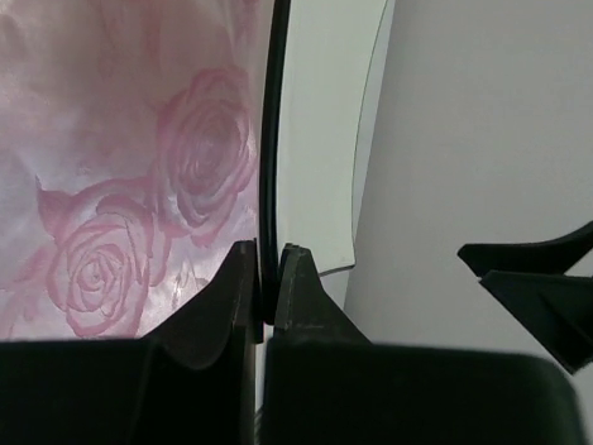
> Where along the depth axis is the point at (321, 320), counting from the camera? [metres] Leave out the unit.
0.089
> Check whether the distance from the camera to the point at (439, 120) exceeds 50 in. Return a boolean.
False
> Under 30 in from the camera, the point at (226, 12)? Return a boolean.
True
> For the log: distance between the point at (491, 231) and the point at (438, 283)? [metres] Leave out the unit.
0.122
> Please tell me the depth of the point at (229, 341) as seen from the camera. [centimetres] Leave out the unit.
7.9
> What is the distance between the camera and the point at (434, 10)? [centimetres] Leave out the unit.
80.0
